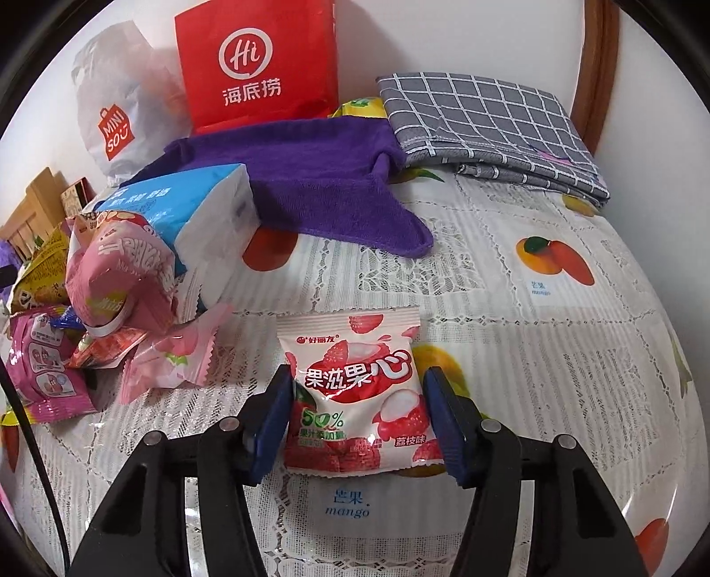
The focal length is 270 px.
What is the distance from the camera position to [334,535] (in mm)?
77

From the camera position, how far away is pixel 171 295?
104mm

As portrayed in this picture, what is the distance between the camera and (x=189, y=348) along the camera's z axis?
0.330ft

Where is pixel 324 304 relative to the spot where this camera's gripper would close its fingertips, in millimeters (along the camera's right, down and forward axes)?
(-22, -35, 23)

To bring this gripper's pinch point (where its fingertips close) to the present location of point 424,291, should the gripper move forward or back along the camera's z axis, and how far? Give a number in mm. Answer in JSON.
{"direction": "forward", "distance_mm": 29}

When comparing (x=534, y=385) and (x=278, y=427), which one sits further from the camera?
(x=534, y=385)

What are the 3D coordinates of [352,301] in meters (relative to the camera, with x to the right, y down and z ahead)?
(-0.005, 0.000, 0.154)

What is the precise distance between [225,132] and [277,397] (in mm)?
410

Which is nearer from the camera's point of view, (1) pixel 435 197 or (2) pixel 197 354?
(2) pixel 197 354

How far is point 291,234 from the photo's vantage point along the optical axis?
19.2cm

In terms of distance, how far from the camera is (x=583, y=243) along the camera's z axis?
0.198 metres

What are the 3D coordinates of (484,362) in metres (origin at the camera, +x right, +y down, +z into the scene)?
(0.063, 0.031, 0.127)

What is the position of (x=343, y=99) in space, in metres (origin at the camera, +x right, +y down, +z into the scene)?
(-0.030, -0.348, 0.375)

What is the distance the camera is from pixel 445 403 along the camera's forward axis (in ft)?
0.281

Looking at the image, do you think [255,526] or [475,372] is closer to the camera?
[255,526]

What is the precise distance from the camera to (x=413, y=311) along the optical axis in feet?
0.437

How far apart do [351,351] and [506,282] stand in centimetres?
11.6

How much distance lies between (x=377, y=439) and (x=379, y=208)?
138 millimetres

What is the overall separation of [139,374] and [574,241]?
1.130 feet

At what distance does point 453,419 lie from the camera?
7.7 centimetres

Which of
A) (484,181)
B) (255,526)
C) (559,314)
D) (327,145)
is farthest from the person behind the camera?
(327,145)

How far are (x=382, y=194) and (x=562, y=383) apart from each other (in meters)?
0.161

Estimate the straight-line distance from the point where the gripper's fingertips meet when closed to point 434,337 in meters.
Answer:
0.042

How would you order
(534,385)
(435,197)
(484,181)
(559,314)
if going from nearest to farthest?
(534,385) < (559,314) < (435,197) < (484,181)

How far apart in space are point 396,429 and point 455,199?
8.26 inches

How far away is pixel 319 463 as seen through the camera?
9.0cm

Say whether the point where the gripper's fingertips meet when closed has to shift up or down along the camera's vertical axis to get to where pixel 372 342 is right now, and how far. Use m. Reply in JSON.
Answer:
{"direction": "up", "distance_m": 0.019}
